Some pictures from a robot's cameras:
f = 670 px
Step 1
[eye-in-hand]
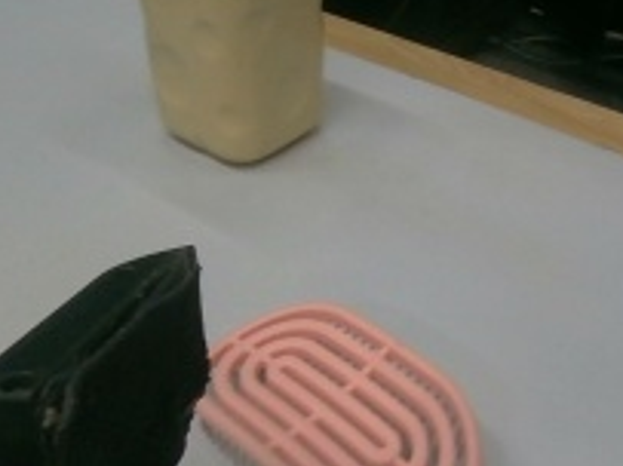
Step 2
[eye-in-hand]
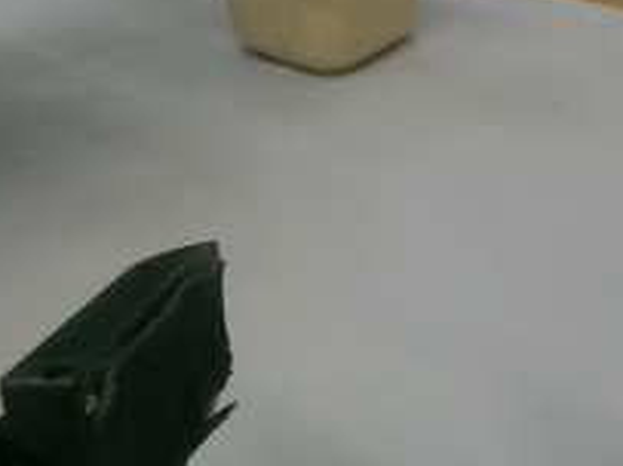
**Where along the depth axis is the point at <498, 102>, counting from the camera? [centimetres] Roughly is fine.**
about 31 cm

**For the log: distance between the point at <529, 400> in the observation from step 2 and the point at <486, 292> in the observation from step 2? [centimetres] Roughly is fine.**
about 4 cm

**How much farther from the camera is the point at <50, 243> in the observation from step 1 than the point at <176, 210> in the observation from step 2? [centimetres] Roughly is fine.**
10 cm

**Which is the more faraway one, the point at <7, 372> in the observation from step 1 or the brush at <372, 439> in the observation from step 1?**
the brush at <372, 439> in the observation from step 1

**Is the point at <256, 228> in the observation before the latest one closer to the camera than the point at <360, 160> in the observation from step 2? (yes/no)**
no

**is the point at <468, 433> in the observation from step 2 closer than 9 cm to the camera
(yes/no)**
no

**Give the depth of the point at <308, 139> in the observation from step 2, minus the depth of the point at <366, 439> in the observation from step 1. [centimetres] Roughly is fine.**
7 cm

